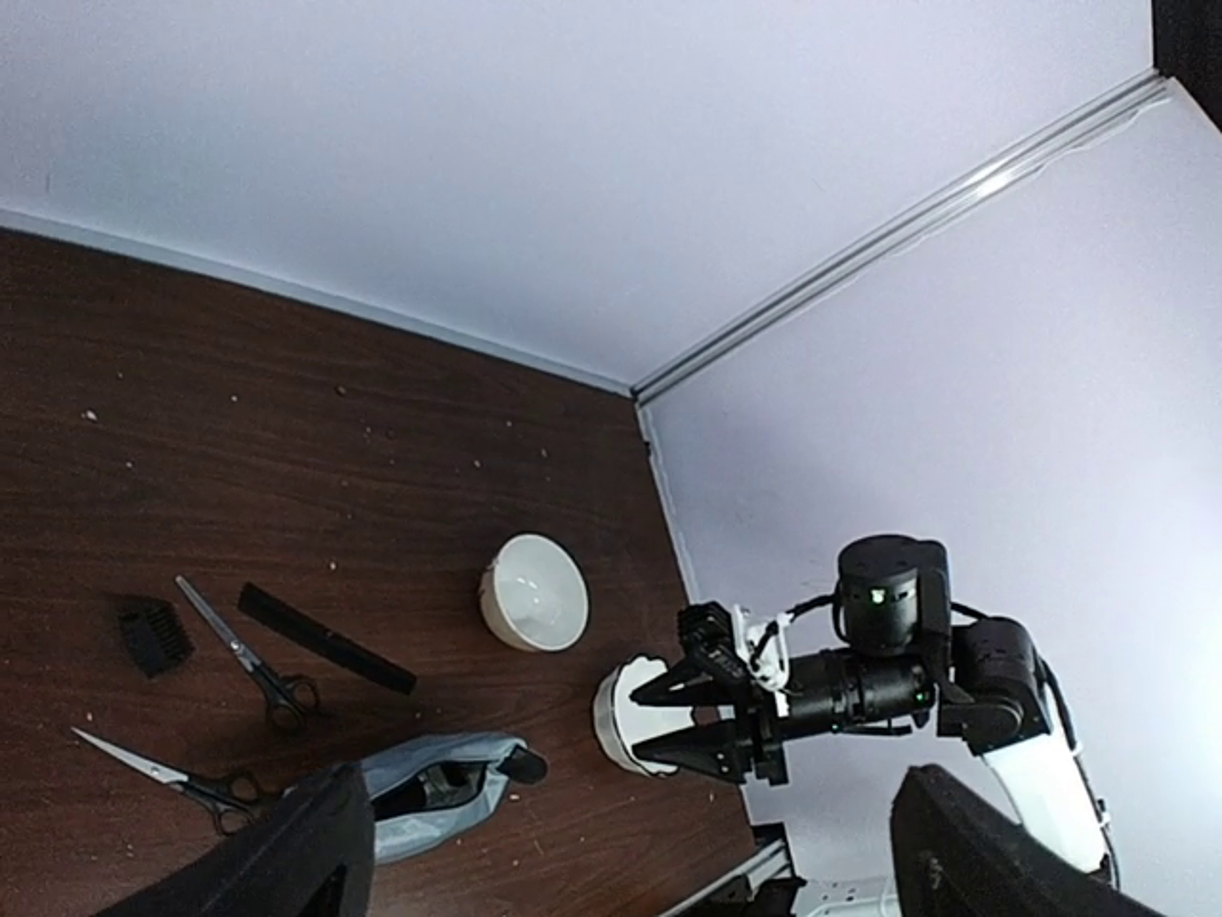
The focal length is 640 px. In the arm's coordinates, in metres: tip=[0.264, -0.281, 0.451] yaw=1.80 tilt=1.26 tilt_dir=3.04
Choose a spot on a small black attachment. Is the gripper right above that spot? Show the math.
Small black attachment: pixel (159, 648)
Where the gripper would land: (184, 829)
Offset right in the picture: about -0.055 m
Offset up in the picture: about 0.120 m
Picture right, in the arm's axes = (cos(yaw), sin(yaw)) = (cos(1.80), sin(1.80)) = (-0.227, 0.974)
Picture up, in the arm's axes = (-sin(yaw), cos(yaw)) = (-0.974, -0.227)
Move = offset right * picture right + offset up * picture up = -0.055 * (-0.227, 0.974) + 0.120 * (-0.974, -0.227) = (-0.104, -0.081) m
New position = tip + move = (0.264, -0.281) + (-0.104, -0.081) = (0.160, -0.362) m
Distance to move = sqrt((-0.104)^2 + (-0.081)^2) = 0.132 m
Lined up (within 0.02 m)? 0.132 >= 0.02, so no
